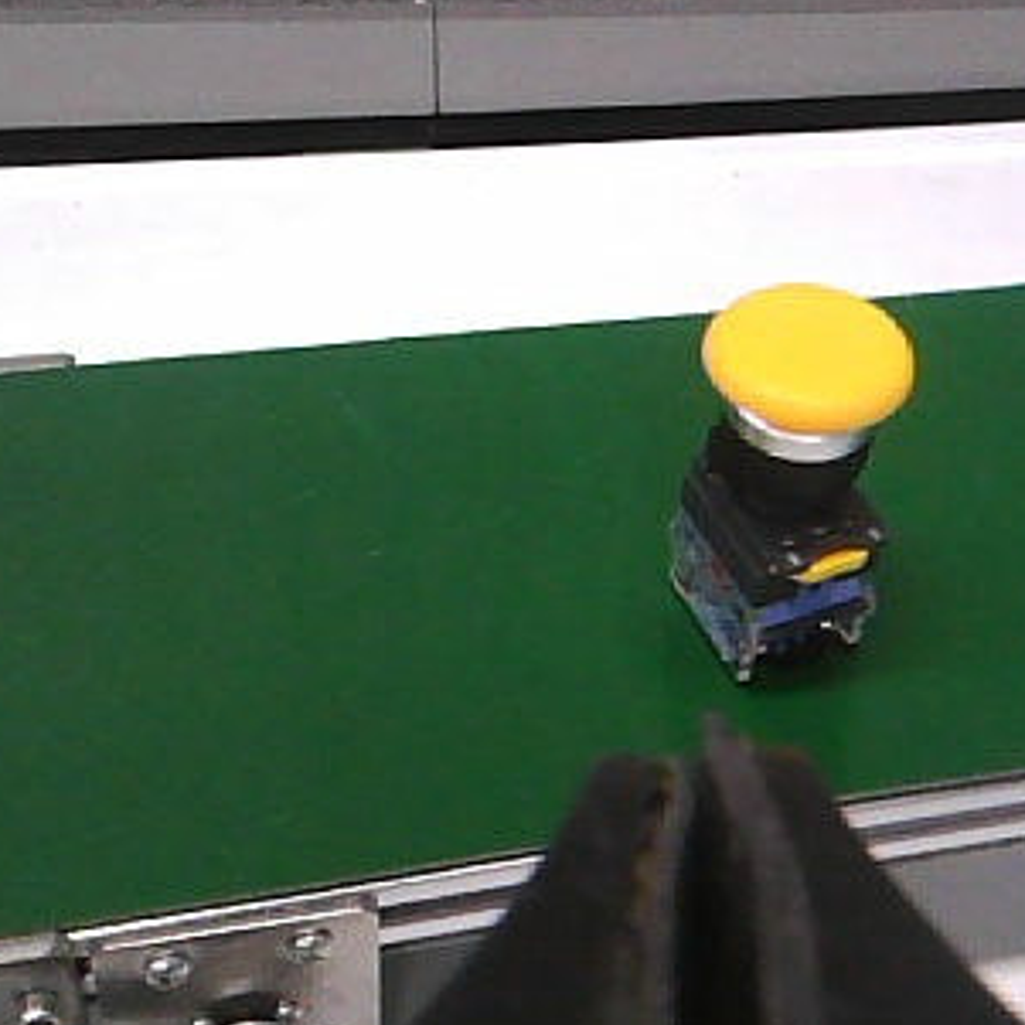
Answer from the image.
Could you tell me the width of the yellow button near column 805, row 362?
~3.7cm
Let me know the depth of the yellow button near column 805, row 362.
~28.7cm
